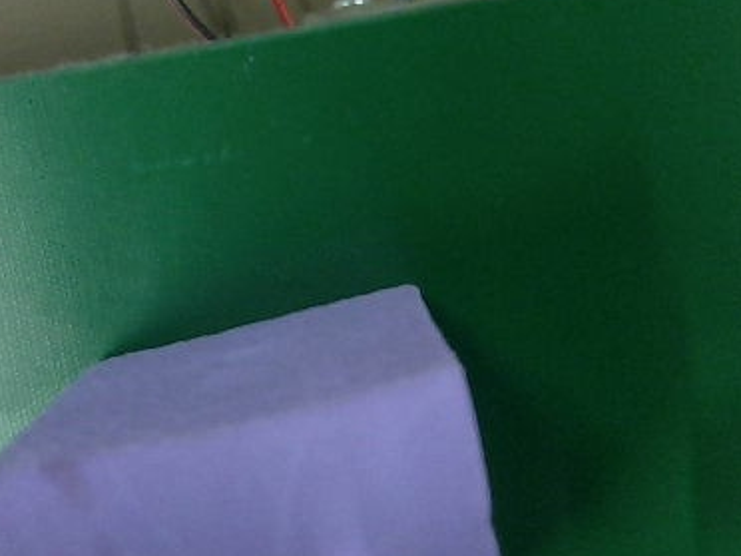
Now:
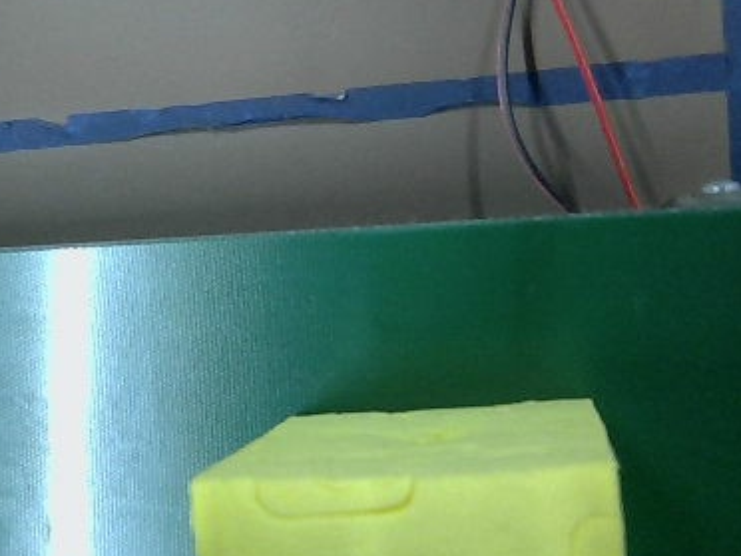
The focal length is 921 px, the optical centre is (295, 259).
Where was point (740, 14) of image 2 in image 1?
out of view
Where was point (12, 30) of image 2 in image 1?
out of view
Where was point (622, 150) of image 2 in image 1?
out of view
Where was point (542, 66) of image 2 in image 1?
out of view
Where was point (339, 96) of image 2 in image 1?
out of view
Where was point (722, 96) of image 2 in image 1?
out of view
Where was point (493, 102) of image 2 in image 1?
out of view
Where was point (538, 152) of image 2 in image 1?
out of view
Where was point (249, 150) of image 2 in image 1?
out of view
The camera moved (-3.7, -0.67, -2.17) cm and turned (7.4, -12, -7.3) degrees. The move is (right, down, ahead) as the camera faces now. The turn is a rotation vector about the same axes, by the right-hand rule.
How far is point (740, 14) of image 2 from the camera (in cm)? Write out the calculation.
Same point in image 1: out of view, so can't triangulate
Estimated depth ≈ 24.0 cm
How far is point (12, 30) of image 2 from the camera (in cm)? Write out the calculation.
Same point in image 1: out of view, so can't triangulate
Estimated depth ≈ 29.8 cm
